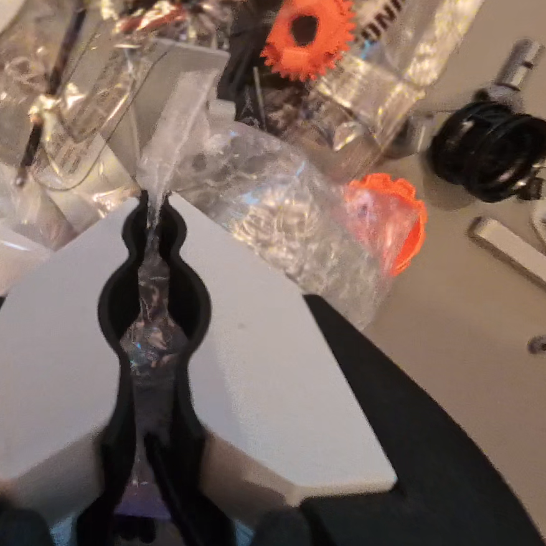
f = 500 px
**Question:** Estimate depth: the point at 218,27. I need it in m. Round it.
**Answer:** 0.15

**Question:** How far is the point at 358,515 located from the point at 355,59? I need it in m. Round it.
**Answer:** 0.14

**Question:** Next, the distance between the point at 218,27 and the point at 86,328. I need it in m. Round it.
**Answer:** 0.11

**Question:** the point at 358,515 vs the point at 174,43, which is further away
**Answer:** point at 174,43

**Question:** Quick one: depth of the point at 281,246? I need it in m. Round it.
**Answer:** 0.14

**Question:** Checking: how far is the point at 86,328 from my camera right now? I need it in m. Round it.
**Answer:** 0.08

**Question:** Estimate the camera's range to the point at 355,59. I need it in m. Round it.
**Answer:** 0.17

